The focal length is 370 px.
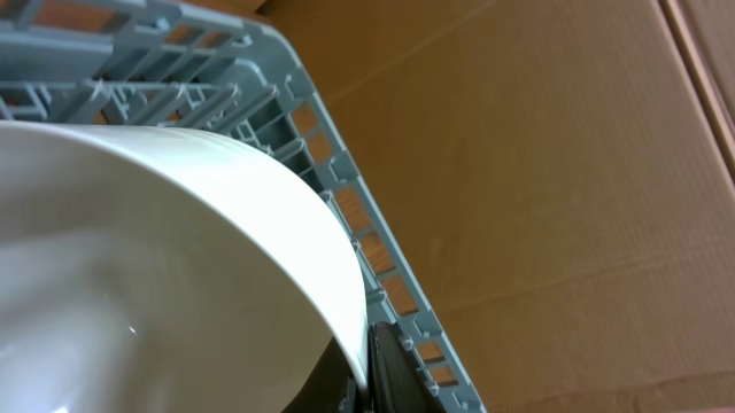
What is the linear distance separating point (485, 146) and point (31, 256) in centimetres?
47.2

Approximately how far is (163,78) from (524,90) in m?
0.400

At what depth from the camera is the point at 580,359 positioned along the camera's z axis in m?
0.503

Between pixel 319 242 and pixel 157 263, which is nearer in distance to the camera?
pixel 319 242

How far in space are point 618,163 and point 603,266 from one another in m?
0.130

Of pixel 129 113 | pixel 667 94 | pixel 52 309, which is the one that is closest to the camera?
pixel 52 309

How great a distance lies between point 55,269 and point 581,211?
0.505 metres

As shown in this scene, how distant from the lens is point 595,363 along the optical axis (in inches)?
19.50

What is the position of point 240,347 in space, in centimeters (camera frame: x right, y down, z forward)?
(-4.8, 5.6, 14.5)

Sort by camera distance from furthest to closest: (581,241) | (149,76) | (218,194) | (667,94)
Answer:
(581,241)
(667,94)
(149,76)
(218,194)

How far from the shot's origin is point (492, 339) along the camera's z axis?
21.72 inches

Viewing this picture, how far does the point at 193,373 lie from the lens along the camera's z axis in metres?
0.146

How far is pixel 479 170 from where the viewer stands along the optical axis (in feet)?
1.660

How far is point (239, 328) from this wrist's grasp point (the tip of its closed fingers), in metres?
0.071

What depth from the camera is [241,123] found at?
377 mm

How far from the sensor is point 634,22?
0.403 metres

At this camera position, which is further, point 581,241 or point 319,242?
point 581,241

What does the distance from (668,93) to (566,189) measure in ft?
0.472

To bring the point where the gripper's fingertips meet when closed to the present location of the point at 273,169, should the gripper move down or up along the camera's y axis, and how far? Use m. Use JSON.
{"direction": "up", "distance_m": 0.045}

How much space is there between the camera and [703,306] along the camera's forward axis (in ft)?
1.412

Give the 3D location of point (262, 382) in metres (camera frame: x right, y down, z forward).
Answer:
(-0.038, 0.067, 0.140)

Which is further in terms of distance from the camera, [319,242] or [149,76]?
[149,76]

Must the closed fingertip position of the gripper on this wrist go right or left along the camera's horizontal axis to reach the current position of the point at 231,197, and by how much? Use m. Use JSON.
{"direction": "left", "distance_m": 0.027}

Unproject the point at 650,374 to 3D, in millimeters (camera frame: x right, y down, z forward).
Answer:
(364, 216, 469)

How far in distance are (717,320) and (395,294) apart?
37.9 centimetres

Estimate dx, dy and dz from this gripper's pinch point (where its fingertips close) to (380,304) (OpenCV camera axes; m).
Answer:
(0.018, 0.070, 0.297)

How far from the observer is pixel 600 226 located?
45.7cm
